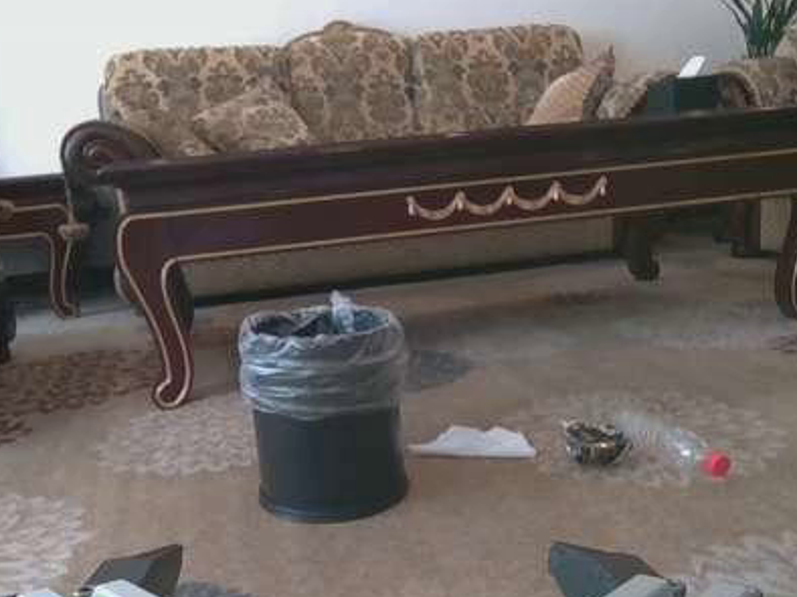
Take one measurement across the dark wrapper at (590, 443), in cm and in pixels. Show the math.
True size ≈ 8.9 cm
Edge pixels: (566, 440), (629, 449)
Size in pixels = √((629 − 566)² + (449 − 440)²) = 64 px
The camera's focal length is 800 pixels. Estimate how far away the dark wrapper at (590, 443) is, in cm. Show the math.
Distance = focal length × true size ÷ size in pixels = 800 × 8.9 ÷ 64 = 111.2 cm
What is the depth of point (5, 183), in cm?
267.6
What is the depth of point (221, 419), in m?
1.597
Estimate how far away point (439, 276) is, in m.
2.956
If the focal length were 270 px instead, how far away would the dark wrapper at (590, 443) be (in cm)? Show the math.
Distance = focal length × true size ÷ size in pixels = 270 × 8.9 ÷ 64 = 37.5 cm
